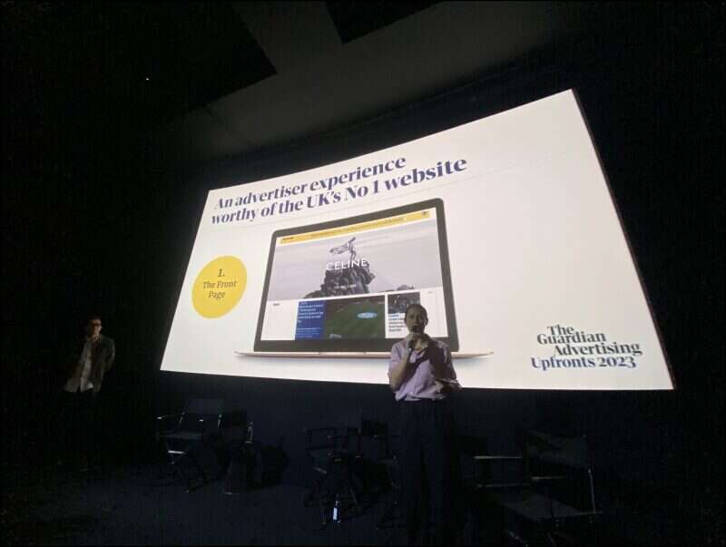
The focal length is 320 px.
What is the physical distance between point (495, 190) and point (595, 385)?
1.35 metres

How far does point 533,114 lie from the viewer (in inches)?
92.0

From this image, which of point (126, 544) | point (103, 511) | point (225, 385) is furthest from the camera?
point (225, 385)

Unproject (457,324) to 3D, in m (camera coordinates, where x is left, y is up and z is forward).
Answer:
(-0.62, -0.33, 2.09)

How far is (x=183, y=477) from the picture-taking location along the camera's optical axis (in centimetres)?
301

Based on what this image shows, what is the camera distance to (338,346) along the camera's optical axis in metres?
2.35

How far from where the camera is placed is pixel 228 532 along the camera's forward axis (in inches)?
80.4

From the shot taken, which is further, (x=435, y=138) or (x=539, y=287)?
(x=435, y=138)

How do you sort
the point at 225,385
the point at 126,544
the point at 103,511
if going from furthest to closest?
the point at 225,385, the point at 103,511, the point at 126,544

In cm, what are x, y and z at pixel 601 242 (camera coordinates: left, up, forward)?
(-140, 18, 187)

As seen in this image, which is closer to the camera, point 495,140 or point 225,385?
point 495,140

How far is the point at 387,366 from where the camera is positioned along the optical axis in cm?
221

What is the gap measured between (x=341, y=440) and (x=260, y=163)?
10.9 feet

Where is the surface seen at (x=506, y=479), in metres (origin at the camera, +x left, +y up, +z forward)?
(-0.99, -1.42, 2.20)

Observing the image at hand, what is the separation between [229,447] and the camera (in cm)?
297

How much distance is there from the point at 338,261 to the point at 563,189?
64.7 inches

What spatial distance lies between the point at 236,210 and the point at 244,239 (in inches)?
17.4

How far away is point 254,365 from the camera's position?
8.63 feet

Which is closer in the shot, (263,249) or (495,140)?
(495,140)

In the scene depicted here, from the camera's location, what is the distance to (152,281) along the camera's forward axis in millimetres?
4000

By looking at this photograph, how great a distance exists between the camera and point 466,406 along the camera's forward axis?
241cm

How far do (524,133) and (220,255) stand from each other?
2912 mm

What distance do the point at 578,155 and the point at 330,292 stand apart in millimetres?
1953
